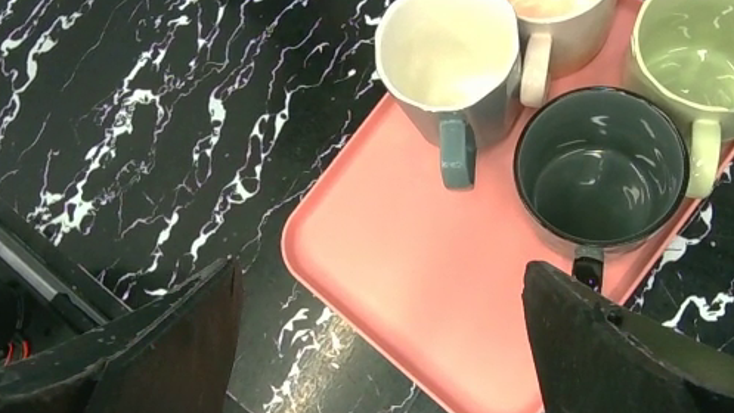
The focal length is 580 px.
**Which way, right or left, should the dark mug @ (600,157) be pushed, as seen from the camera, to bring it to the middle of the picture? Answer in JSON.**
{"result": "left"}

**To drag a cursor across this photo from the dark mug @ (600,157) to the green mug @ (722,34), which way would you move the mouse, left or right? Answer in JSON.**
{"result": "right"}

